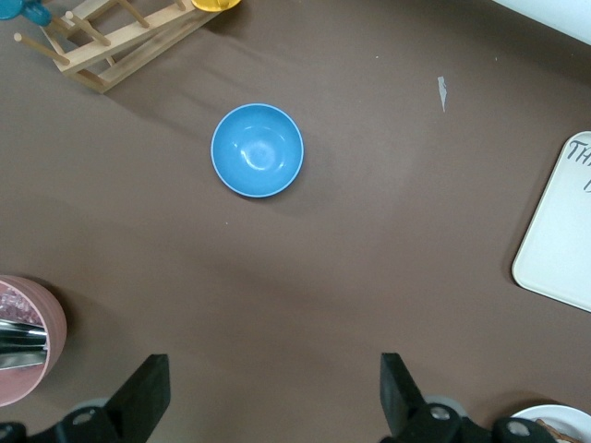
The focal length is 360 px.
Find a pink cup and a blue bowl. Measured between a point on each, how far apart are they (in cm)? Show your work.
Pink cup: pixel (19, 380), depth ~ 54.9 cm
Blue bowl: pixel (257, 143), depth ~ 55.1 cm
Offset in the image plane ~ 51.8 cm
Depth offset = 55.1 - 54.9 = 0.2 cm
Straight-line distance = sqrt(offset in the image plane**2 + depth offset**2) = sqrt(51.8**2 + 0.2**2) = 51.8 cm
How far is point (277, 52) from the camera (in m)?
0.553
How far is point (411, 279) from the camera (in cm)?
58.5
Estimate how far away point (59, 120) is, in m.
0.567
